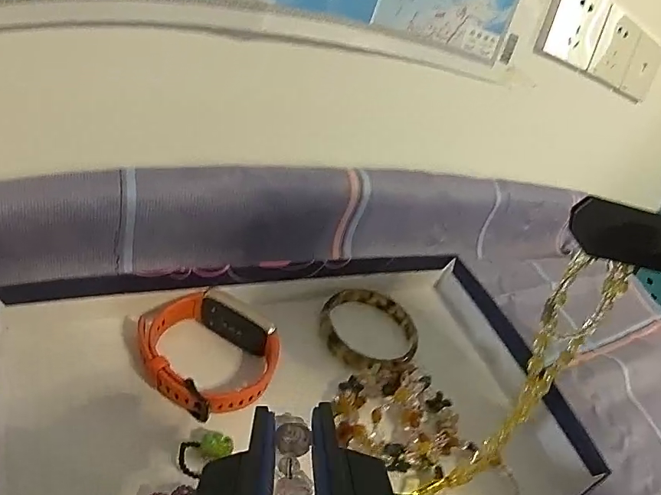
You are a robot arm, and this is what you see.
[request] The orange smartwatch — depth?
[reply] Approximately 24.3 centimetres
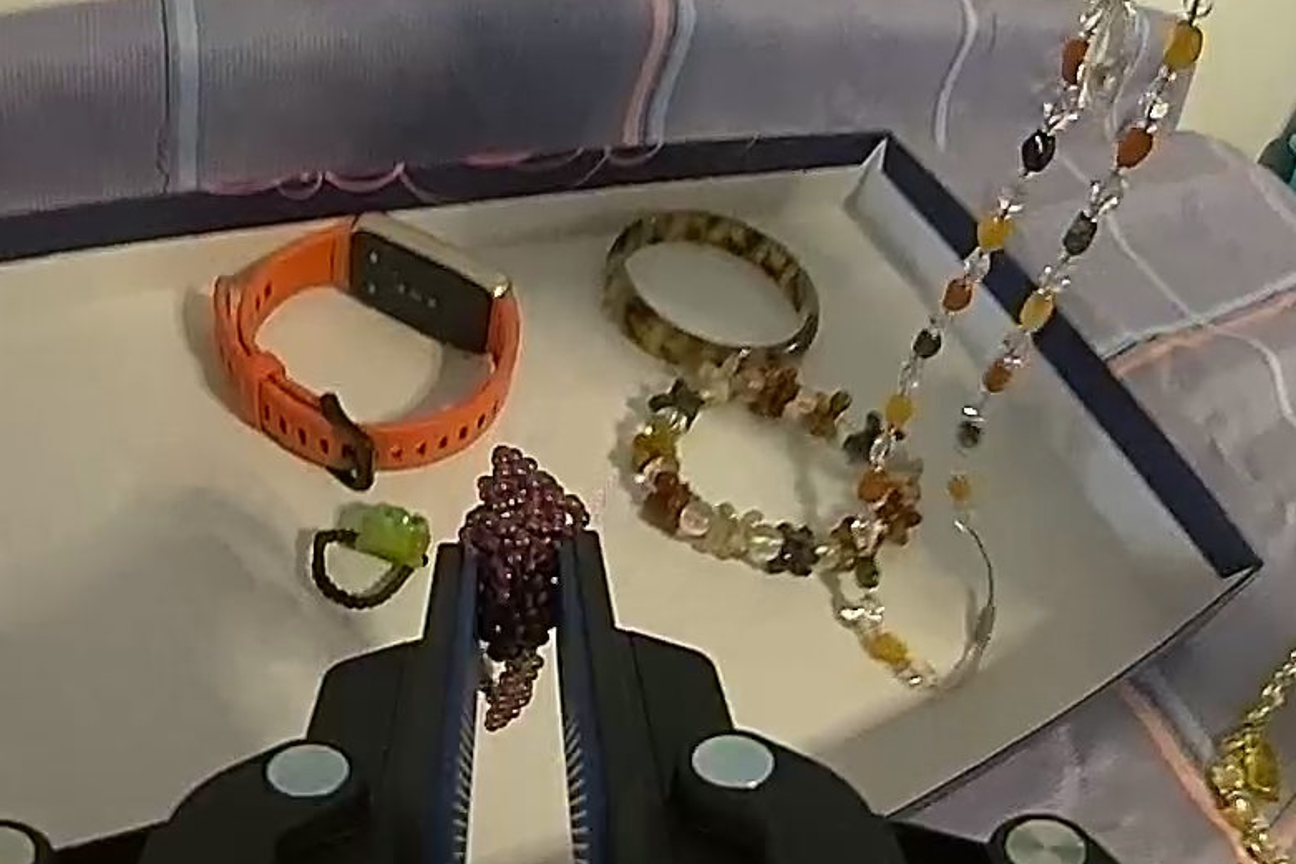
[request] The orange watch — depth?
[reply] Approximately 24.8 centimetres
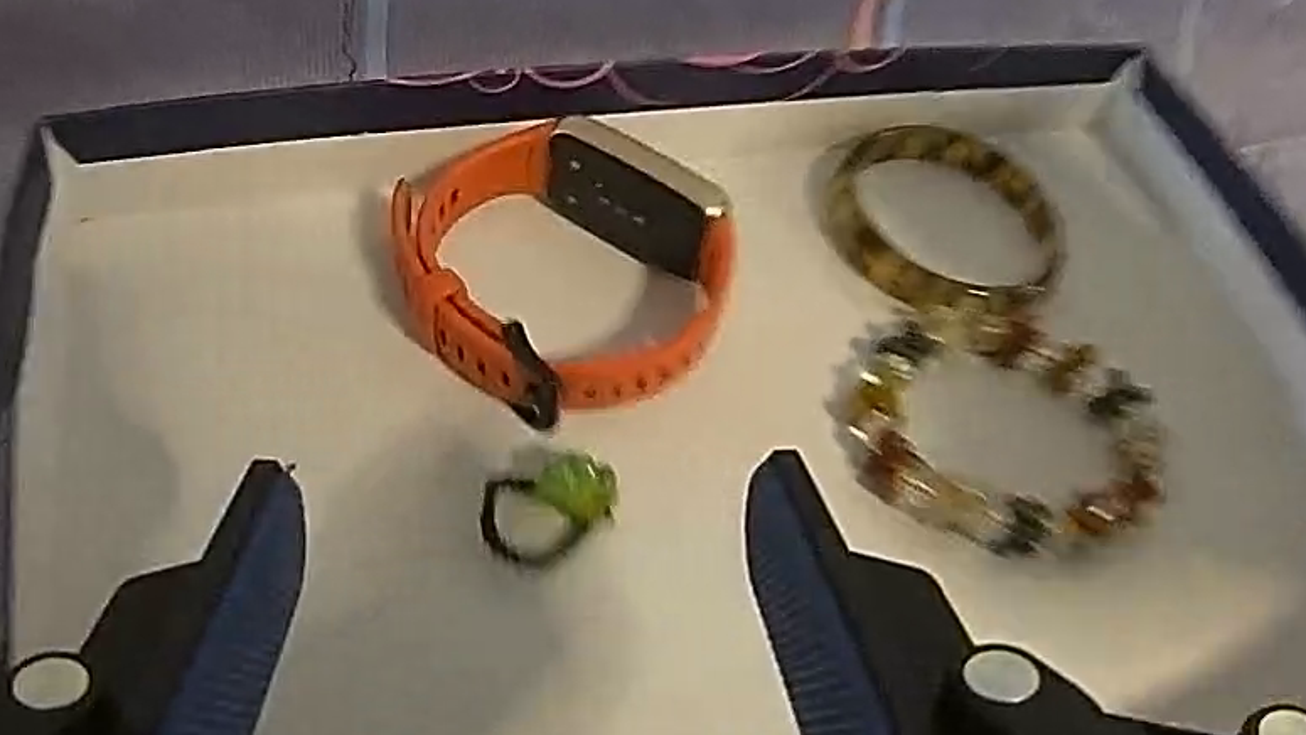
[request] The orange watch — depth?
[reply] Approximately 21.8 centimetres
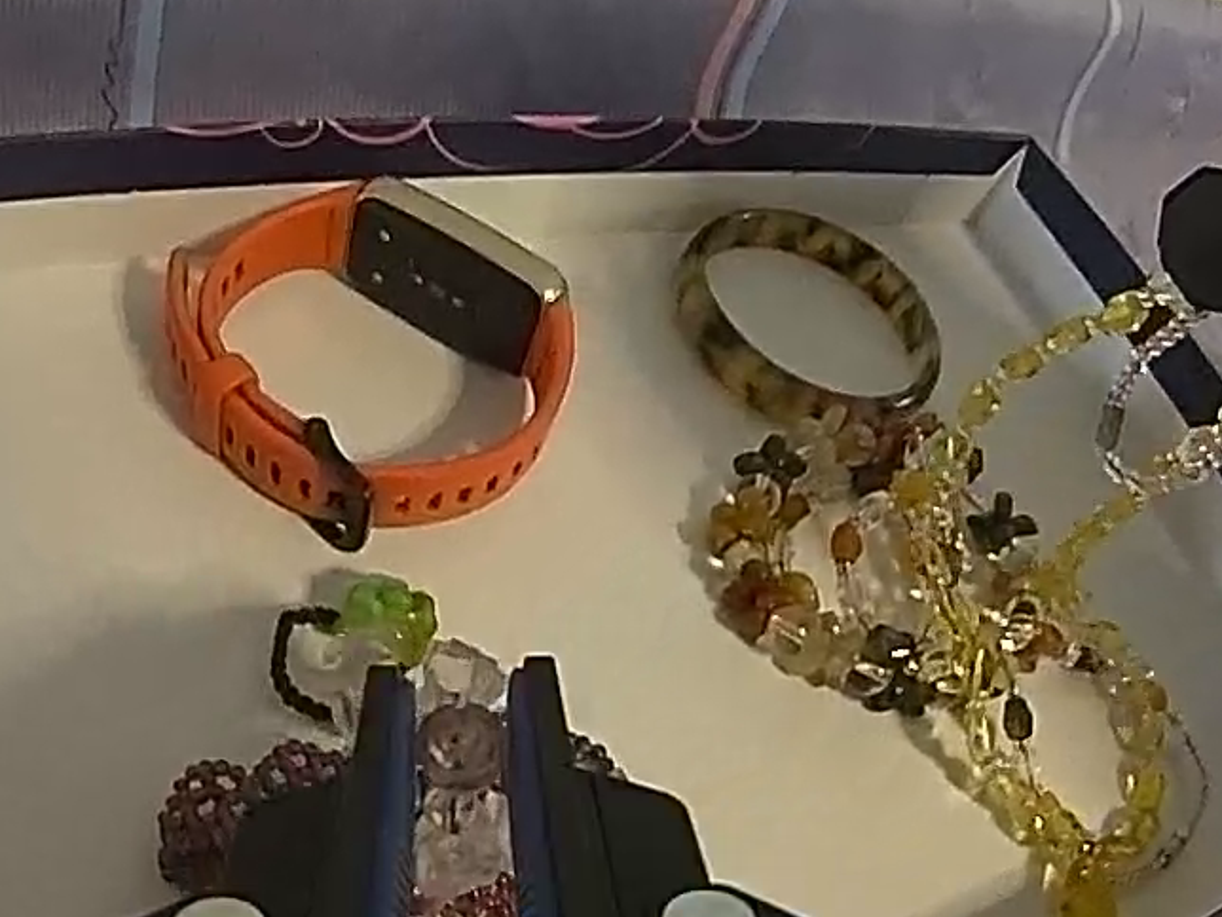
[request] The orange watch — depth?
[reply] Approximately 21.1 centimetres
